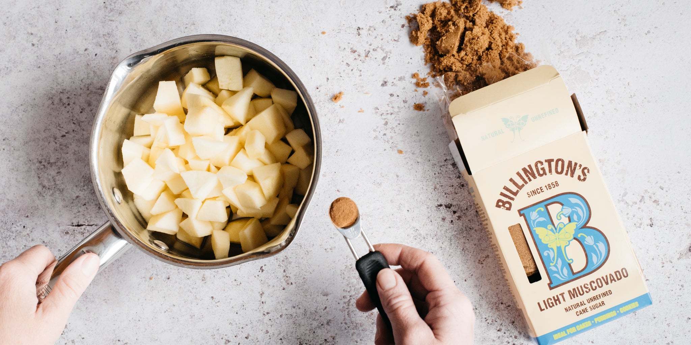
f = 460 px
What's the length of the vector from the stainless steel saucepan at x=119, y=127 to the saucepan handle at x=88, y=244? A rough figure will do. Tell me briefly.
Roughly 95 mm.

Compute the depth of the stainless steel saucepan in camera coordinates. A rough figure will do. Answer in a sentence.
I'd say 361 mm.

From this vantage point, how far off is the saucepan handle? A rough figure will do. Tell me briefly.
Somewhere near 319 mm.

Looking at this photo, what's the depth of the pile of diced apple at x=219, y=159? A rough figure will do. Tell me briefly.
355 mm.

